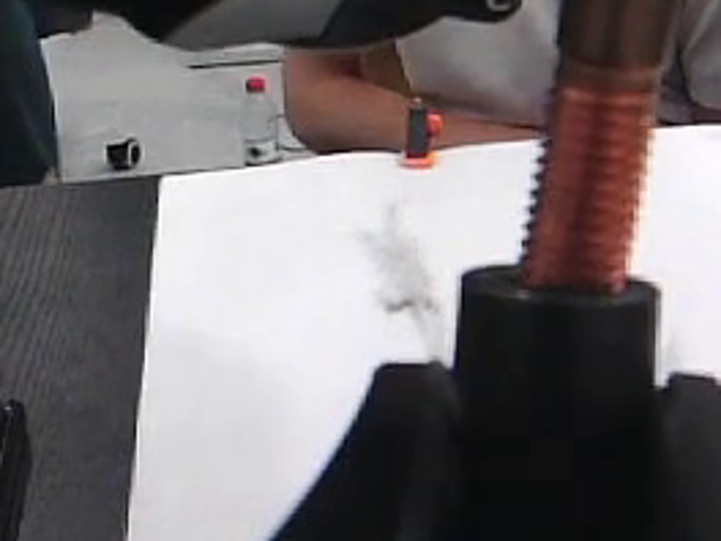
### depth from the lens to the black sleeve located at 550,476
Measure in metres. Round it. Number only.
0.11

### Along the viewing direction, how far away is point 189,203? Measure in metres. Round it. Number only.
0.69

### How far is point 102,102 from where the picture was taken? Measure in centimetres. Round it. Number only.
276

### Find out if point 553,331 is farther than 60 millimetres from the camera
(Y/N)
Y.

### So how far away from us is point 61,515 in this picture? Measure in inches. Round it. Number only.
19

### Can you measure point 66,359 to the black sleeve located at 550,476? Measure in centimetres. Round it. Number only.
47

